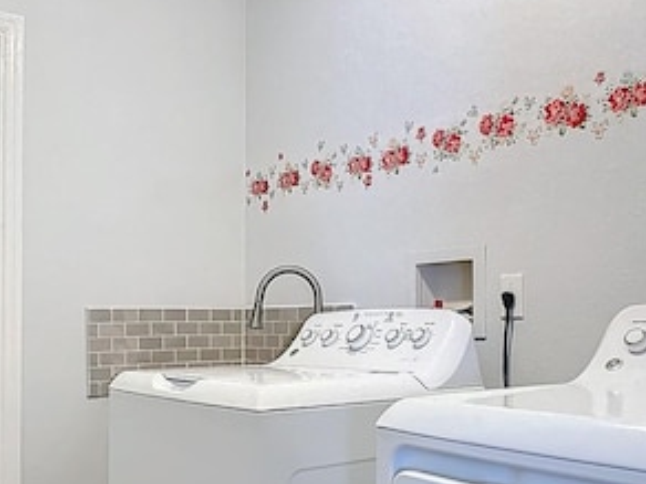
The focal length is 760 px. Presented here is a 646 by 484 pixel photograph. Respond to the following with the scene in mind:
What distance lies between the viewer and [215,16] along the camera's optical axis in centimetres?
281

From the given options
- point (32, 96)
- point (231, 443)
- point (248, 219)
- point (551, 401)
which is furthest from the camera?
point (248, 219)

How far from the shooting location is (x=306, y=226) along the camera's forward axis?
8.25 ft

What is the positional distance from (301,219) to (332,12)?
0.65m

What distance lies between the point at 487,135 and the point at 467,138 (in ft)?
0.21

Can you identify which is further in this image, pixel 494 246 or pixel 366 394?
pixel 494 246

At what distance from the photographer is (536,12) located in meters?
1.90

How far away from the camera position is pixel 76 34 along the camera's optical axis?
2.47 meters

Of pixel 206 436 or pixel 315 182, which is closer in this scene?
pixel 206 436

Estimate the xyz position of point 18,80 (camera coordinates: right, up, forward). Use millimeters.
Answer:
(-907, 471, 2313)

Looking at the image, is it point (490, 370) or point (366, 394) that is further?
point (490, 370)

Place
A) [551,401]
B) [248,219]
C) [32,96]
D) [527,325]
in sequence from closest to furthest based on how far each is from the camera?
[551,401]
[527,325]
[32,96]
[248,219]

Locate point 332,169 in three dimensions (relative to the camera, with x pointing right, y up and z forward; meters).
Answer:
(0.03, 0.22, 2.42)

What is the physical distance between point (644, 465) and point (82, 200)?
1991 mm

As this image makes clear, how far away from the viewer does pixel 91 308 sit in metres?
2.40

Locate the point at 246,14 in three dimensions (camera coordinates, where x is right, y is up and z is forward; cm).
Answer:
(-28, 81, 289)

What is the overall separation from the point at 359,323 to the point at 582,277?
54cm

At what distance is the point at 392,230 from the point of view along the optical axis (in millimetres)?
2207

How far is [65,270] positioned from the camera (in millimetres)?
2357

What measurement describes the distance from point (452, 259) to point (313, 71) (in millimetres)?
873

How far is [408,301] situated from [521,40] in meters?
0.71

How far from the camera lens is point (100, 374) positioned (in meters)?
2.38

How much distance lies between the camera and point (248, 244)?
2.77 metres
